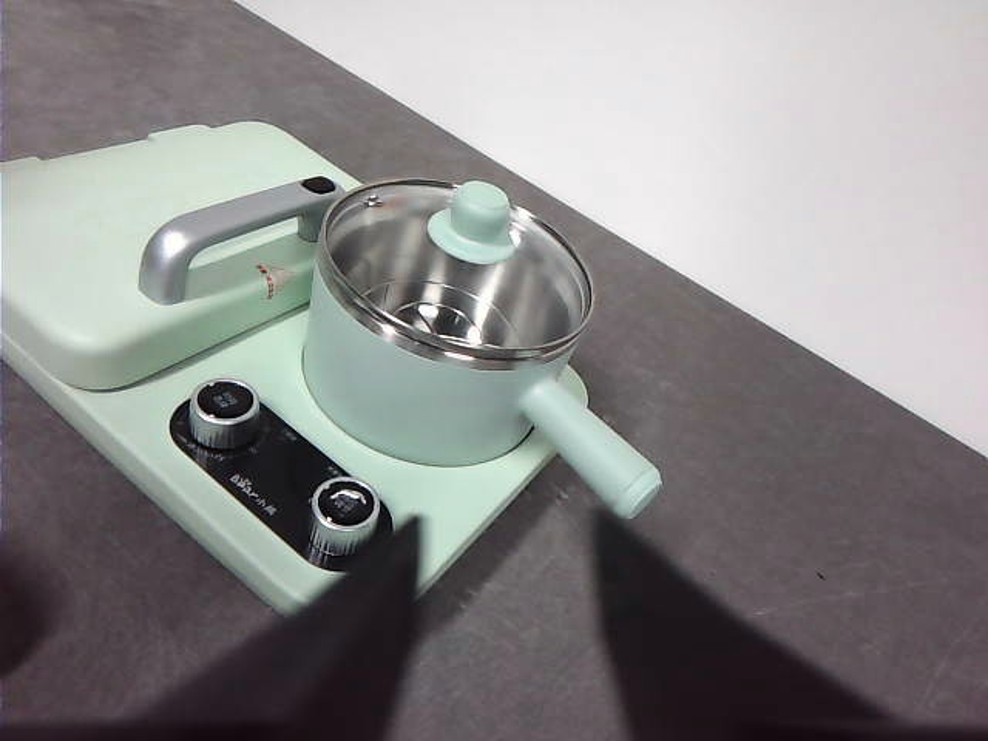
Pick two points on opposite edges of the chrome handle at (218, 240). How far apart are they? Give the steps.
Actual size ~ 12.9 cm
Edge pixels: (139, 276), (338, 187)
Size in pixels = sqrt((338 - 139)**2 + (276 - 187)**2) = 218 px
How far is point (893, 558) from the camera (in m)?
0.537
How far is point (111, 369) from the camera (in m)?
0.352
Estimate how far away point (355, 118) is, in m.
0.801
